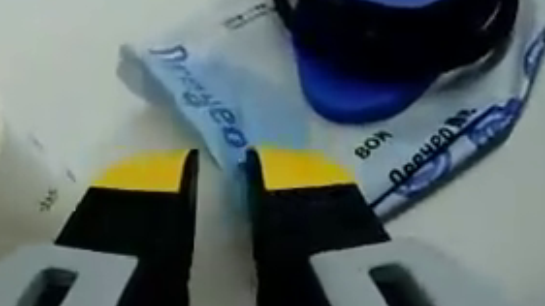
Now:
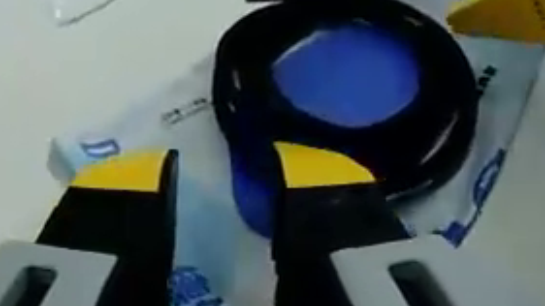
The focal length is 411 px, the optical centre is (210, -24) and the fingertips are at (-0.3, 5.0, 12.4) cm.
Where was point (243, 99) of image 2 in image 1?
out of view
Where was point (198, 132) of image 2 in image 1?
[260, 33]
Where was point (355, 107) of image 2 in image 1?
out of view
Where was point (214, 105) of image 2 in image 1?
[275, 7]
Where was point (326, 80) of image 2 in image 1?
out of view
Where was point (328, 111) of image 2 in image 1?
out of view
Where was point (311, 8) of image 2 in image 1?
out of view
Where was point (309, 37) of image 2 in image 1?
out of view
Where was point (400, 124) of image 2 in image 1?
[450, 5]
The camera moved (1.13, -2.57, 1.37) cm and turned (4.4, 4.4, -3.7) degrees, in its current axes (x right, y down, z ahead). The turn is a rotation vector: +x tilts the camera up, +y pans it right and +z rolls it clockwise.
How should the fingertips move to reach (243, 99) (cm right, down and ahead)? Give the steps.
Same point in image 1: out of view, so can't triangulate
Depth ≈ 15.3 cm
Right of the camera ≈ 1.3 cm
Down from the camera ≈ 4.8 cm
From the fingertips = (right, down, depth) − fingertips = (1.3, 4.8, 15.3) − (-0.3, 5.0, 12.4) = (1.6, -0.2, 2.9) cm
Between the fingers? no
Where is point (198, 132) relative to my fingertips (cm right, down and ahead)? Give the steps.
Same point in image 1: (260, 33)
Lens distortion: too large to triangulate
Depth ≈ 15.9 cm
Right of the camera ≈ -0.5 cm
Down from the camera ≈ 6.4 cm
From the fingertips = (right, down, depth) − fingertips = (-0.5, 6.4, 15.9) − (-0.3, 5.0, 12.4) = (-0.2, 1.4, 3.5) cm
Between the fingers? no
